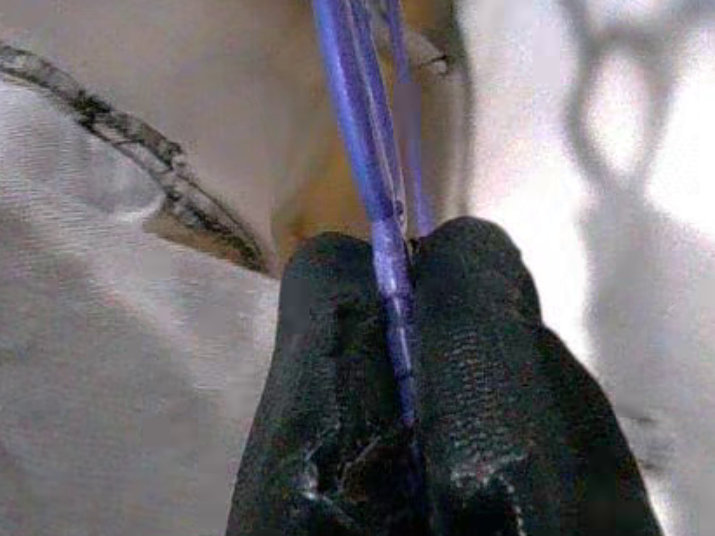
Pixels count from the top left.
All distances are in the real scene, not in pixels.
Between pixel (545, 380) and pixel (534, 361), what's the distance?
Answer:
0.2 cm
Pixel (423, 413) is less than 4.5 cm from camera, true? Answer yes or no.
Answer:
No
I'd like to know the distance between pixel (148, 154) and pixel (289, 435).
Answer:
15.8 cm
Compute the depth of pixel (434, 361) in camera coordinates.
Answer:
6.7 cm
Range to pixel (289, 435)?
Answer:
6.3 cm
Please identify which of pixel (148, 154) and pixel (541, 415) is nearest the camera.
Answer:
Pixel (541, 415)
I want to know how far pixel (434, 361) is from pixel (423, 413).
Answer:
0.5 cm
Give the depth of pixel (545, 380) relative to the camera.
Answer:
6.4 cm
